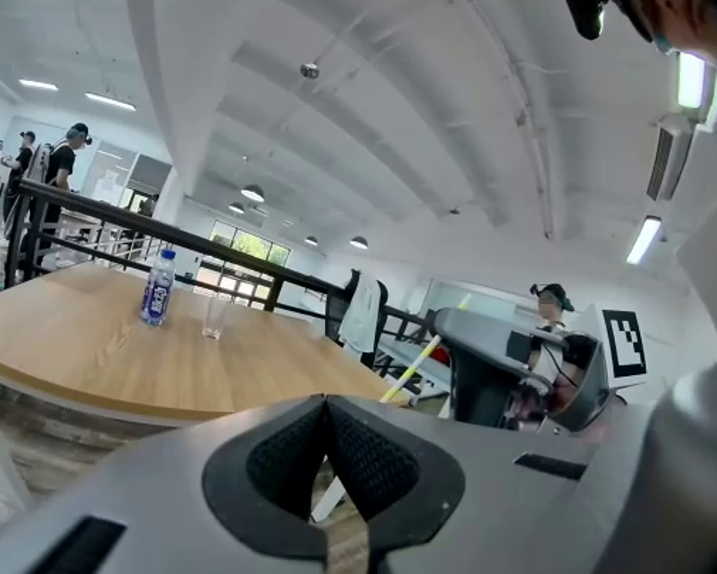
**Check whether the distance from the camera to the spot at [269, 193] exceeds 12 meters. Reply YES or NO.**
NO

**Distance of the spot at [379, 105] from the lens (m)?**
2.90 meters

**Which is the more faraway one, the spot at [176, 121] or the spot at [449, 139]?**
The spot at [449, 139]

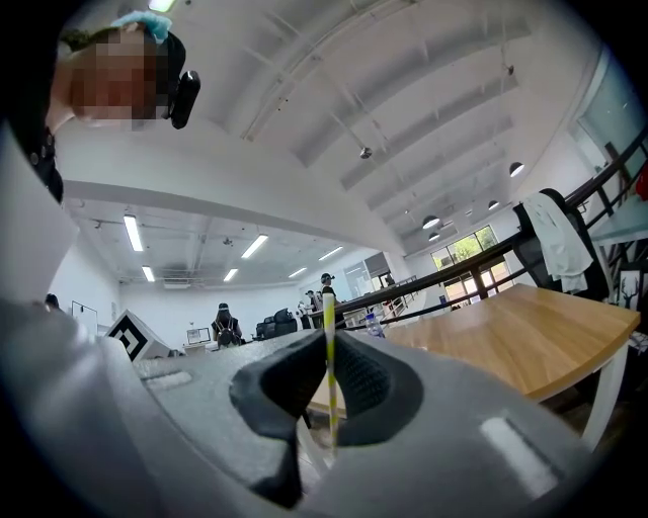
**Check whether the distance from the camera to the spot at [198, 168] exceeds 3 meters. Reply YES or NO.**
NO

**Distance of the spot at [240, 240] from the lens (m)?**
4.29 meters

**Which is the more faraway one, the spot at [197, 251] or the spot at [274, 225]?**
The spot at [197, 251]

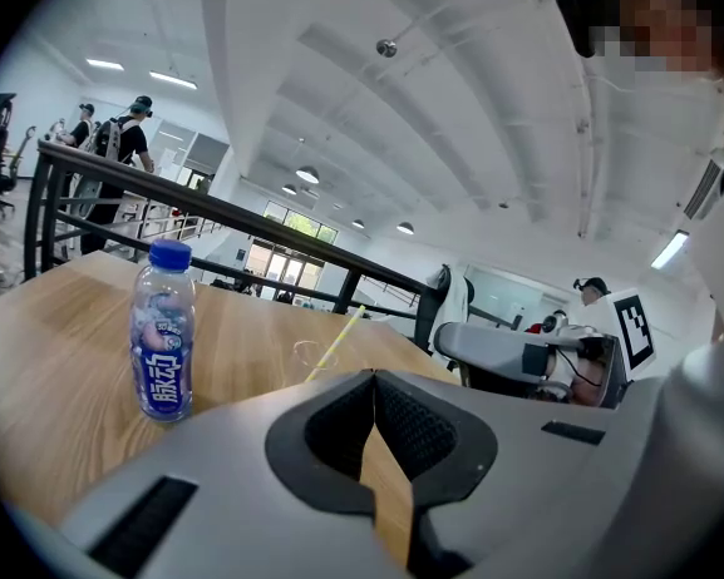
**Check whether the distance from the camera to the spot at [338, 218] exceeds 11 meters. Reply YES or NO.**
NO

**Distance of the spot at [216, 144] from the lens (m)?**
3.27 meters

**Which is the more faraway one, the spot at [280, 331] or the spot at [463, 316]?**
The spot at [463, 316]

